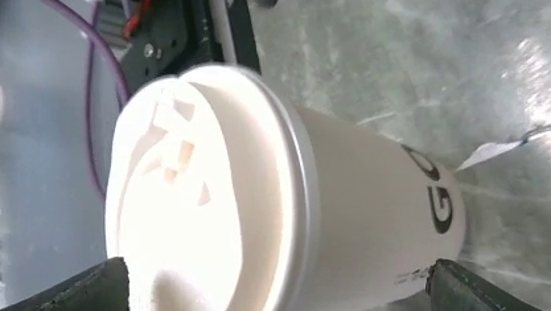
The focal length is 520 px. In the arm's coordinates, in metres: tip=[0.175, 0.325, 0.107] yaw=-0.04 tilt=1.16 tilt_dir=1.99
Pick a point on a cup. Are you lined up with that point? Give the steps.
Cup: at (288, 229)
Where the gripper would land if lowered straight down: (279, 270)
Gap right in the image ≈ 0.023 m
Gap up in the image ≈ 0.010 m
Image right, in the arm's axes = (cos(yaw), sin(yaw)) = (cos(-0.04), sin(-0.04)) = (0.999, -0.040)
Image up, in the arm's axes = (-sin(yaw), cos(yaw)) = (0.040, 0.999)
Move = gap right × image right + gap up × image up = 0.023 × (0.999, -0.040) + 0.010 × (0.040, 0.999) = (0.023, 0.009) m
Goal = tip + move = (0.175, 0.325) + (0.023, 0.009) = (0.198, 0.334) m
Distance to move = √(0.023² + 0.009²) = 0.025 m
Lined up (within 0.02 m)? 0.025 ≥ 0.02, so no
